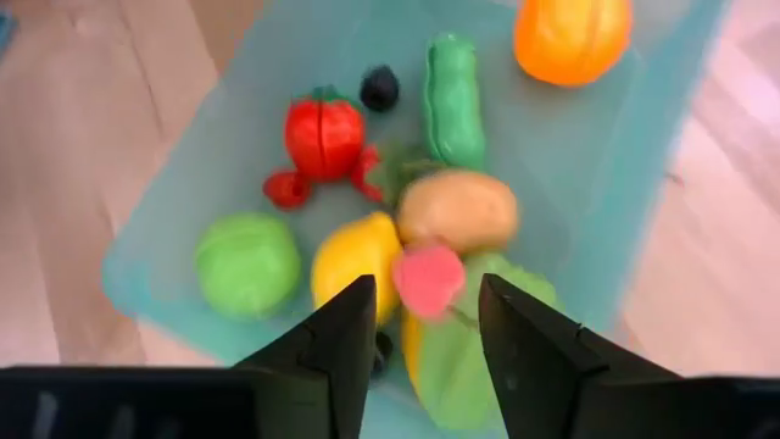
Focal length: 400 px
Question: How far above or below the gripper's pointing line is the red tomato in the wrist camera image?
Answer: Relative to where the jaws point in the wrist view, the red tomato is 32 millimetres up.

Question: How much left-right adjustment before the fingers are lined up with the green pod?
Answer: To line the gripper up with the green pod, it needs to move 20 millimetres to the right.

Question: Is the arm lined up on the tan potato, give or take 30 millimetres? (yes/no)
Answer: Yes

Question: Tell me the sideways distance I'd have to cover to line up with the red tomato.
Answer: The off-center distance of the red tomato from the gripper centerline is 44 millimetres to the left.

Question: Gripper pointing at the yellow lemon with under 15 millimetres of offset from its axis? (yes/no)
Answer: No

Question: In the wrist camera's image, what's the vertical gap between the green pod and the gripper's pointing direction?
Answer: From the hand camera's perspective, the green pod is offset from the gripper centerline by 46 millimetres up.

Question: Would moving the gripper 50 millimetres in its pointing direction leave it still before the red tomato? (yes/no)
Answer: Yes

Question: Looking down the gripper's axis, how far ahead of the tips is the green pod?
Answer: The along-axis distance from the fingertips to the green pod works out to 114 millimetres.

